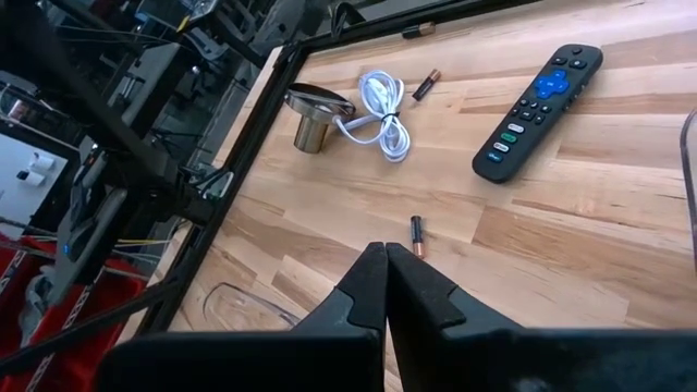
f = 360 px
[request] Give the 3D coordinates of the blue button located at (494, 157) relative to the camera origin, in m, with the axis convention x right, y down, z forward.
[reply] (0.124, -0.035, 0.312)
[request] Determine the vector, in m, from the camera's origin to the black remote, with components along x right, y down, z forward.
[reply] (0.176, -0.098, 0.300)
